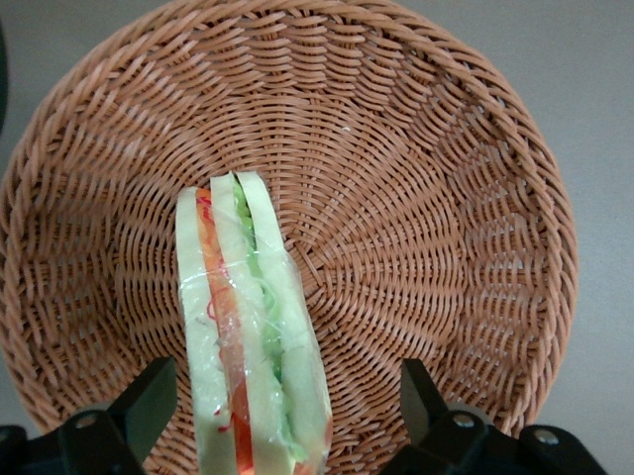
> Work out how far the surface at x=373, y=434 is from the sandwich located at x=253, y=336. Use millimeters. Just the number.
136
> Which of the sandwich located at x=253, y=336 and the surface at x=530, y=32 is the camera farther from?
surface at x=530, y=32
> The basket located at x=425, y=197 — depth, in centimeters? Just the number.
22.8
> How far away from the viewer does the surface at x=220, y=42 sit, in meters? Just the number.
0.191
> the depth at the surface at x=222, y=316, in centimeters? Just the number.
15.0
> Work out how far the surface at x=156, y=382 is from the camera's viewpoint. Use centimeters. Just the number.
13.1
